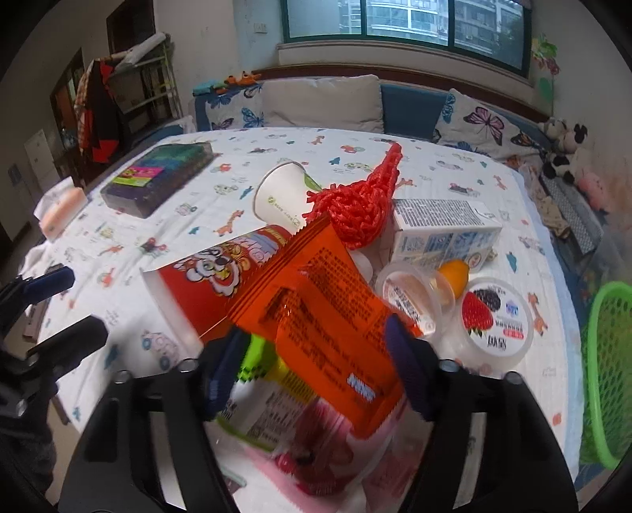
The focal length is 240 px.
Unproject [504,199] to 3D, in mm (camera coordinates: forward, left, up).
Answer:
(310, -310, 92)

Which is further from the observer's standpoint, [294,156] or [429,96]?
[429,96]

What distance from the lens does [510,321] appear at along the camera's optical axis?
0.509ft

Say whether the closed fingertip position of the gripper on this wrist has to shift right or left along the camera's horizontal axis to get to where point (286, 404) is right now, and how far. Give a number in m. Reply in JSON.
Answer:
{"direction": "left", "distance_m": 0.018}

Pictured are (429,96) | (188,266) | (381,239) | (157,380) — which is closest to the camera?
(157,380)

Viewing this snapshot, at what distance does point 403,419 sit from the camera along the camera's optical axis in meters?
0.11

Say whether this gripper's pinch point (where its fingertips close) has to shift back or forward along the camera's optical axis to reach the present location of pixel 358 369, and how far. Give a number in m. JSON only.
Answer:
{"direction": "back", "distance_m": 0.020}

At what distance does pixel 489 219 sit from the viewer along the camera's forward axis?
0.18m

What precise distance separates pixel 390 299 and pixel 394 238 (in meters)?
0.05

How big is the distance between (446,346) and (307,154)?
0.38 meters

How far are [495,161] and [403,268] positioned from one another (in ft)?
1.58

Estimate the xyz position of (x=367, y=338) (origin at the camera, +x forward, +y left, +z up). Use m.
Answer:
(0.118, -0.025, -0.043)

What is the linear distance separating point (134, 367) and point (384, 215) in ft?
0.84

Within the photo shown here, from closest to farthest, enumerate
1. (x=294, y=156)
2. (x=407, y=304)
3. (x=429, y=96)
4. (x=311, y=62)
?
(x=407, y=304) < (x=294, y=156) < (x=429, y=96) < (x=311, y=62)

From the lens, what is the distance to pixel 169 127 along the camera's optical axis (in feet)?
4.28

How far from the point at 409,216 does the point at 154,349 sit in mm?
251

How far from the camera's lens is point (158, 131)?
1.28 meters

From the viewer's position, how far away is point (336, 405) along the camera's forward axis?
3.99 inches

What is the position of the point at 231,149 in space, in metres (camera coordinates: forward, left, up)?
(0.471, 0.189, 0.228)

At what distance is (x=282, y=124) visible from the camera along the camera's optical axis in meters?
1.07

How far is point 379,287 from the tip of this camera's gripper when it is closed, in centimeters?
7.3

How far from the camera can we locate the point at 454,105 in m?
0.83

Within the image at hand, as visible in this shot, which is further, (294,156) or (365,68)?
(365,68)

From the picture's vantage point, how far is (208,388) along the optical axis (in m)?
0.07

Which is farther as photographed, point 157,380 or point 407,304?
point 407,304

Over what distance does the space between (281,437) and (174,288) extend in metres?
0.11

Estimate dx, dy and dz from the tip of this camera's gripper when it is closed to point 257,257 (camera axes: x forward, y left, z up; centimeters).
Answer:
(3.6, 4.3, 3.4)
